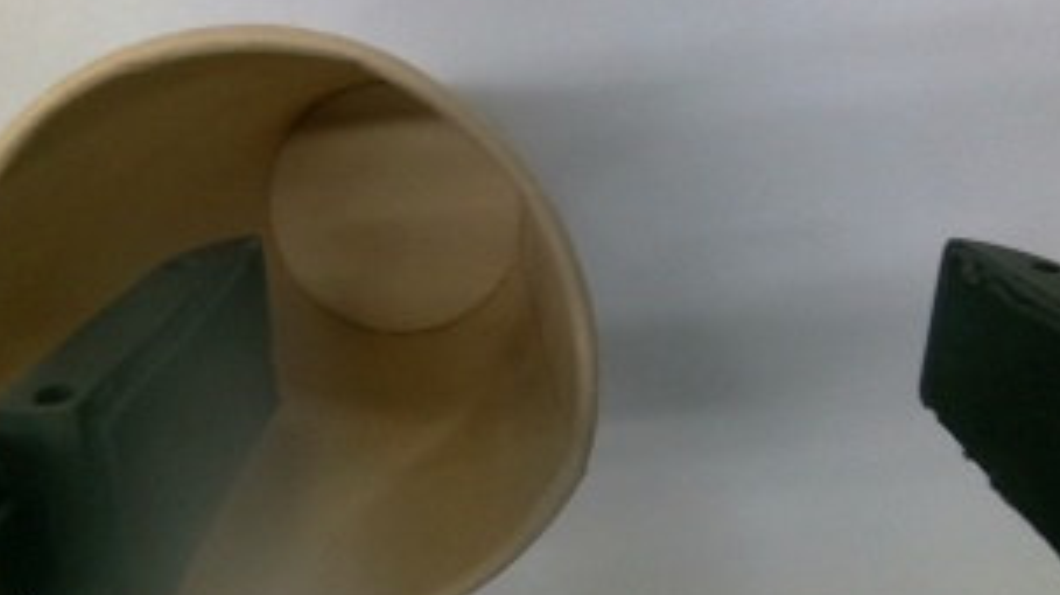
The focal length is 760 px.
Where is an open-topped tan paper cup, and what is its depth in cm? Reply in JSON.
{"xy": [232, 131], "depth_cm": 12.8}
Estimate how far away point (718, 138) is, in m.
0.157
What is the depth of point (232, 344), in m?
0.084
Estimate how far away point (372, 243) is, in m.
0.160
